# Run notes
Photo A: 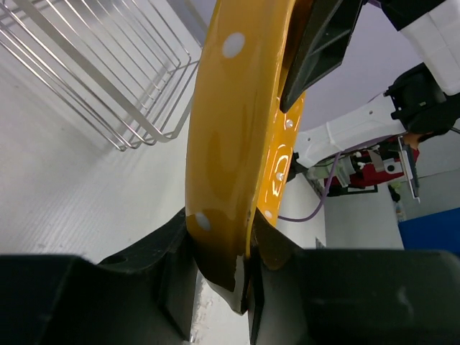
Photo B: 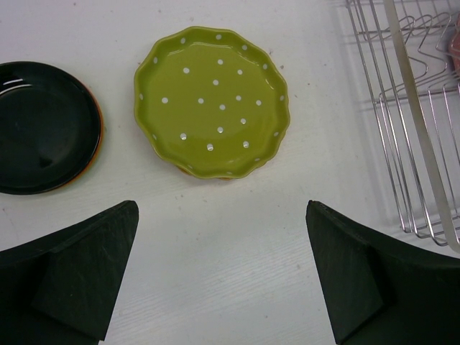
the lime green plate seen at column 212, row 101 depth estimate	34.6 centimetres
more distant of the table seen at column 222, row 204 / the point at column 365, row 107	the point at column 365, row 107
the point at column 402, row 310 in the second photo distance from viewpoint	6.7 centimetres
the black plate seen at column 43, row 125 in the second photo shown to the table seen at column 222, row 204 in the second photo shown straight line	22.8 centimetres
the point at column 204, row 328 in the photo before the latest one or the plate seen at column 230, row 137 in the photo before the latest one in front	the plate seen at column 230, row 137 in the photo before the latest one
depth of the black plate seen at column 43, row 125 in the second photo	31.3 centimetres
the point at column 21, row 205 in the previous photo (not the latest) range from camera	28.8 centimetres
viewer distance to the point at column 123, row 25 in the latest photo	35.8 centimetres
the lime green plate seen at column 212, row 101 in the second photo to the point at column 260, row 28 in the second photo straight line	14.5 centimetres
